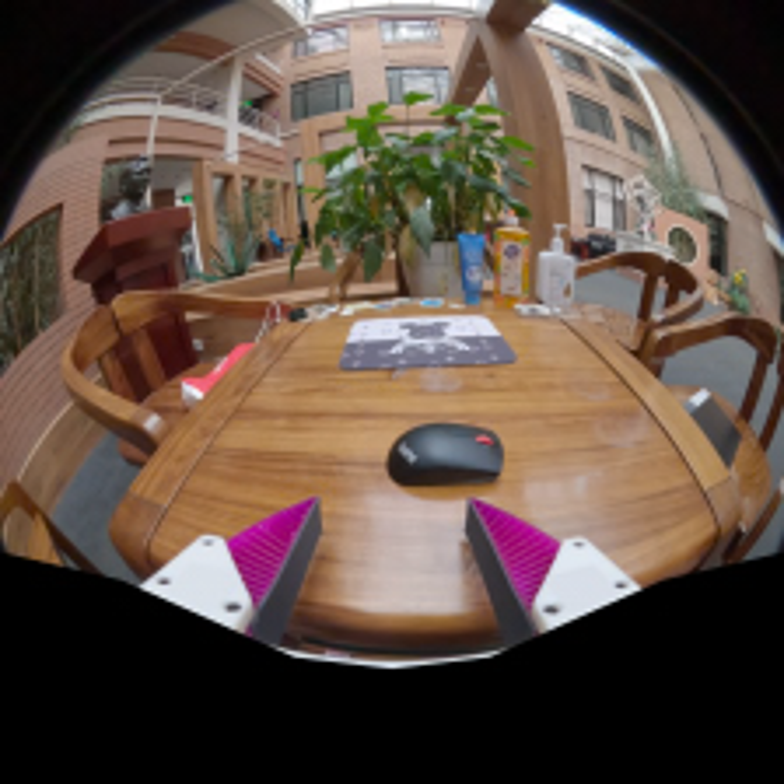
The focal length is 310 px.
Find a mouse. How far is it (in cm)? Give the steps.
Position in the image: (439, 453)
Opposite edges: (390, 455), (502, 455)
Size in the image = 502 - 390 = 112 px
Actual size ≈ 9.1 cm
Distance = focal length × actual size / size in the image = 310 × 9.1 / 112 = 25.2 cm
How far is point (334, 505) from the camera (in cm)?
22.4
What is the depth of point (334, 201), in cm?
105.2
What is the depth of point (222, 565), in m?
0.08
